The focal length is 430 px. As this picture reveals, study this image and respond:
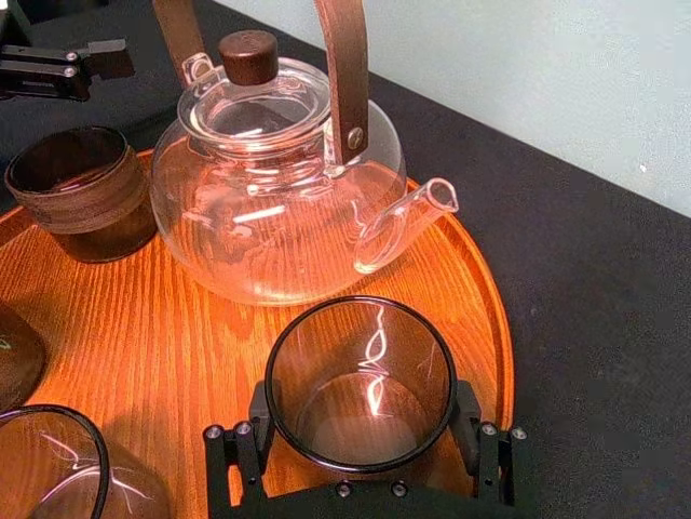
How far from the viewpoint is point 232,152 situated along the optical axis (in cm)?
19.2

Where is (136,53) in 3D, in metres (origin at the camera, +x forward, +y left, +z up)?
(0.506, 0.254, 0.256)

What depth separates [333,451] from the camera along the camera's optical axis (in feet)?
0.61

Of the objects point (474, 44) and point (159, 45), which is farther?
point (159, 45)

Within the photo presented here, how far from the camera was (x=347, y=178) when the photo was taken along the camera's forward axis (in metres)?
0.20

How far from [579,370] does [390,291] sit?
10.3cm

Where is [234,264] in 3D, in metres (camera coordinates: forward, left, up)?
(0.211, 0.056, 0.001)

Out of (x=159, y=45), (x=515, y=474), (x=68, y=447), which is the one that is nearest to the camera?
(x=515, y=474)

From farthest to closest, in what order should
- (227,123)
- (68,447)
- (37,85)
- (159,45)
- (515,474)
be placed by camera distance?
(159,45) → (37,85) → (227,123) → (68,447) → (515,474)

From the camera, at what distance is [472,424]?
0.16 m

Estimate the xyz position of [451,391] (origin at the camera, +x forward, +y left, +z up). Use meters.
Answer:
(0.162, -0.040, -0.048)

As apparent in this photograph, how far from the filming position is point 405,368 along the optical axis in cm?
18.9

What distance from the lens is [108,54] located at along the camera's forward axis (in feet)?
0.74

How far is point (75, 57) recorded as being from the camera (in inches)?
8.68

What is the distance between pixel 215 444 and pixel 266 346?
3.20 inches

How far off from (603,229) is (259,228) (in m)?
0.22

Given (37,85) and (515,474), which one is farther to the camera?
(37,85)

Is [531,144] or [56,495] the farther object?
[531,144]

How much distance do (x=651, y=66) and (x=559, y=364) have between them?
0.612 feet

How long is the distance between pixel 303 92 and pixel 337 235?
7.1cm

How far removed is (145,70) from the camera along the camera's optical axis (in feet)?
1.55

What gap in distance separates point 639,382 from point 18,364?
301 millimetres

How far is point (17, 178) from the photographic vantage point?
0.801 ft
